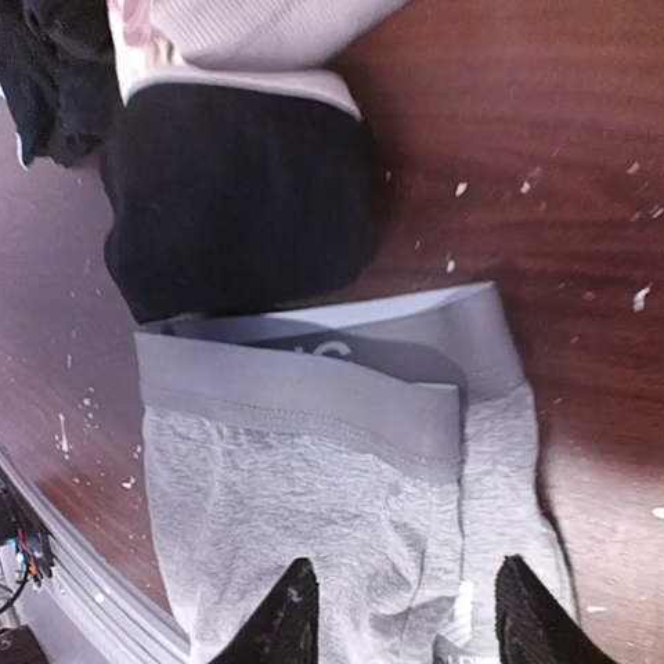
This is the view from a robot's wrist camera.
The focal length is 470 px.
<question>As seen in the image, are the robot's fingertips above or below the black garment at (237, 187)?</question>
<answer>below</answer>
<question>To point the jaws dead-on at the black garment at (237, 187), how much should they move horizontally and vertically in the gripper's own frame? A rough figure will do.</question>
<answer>left: 49 millimetres, up: 74 millimetres</answer>
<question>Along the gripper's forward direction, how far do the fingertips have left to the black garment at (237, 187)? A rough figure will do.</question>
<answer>approximately 71 millimetres</answer>
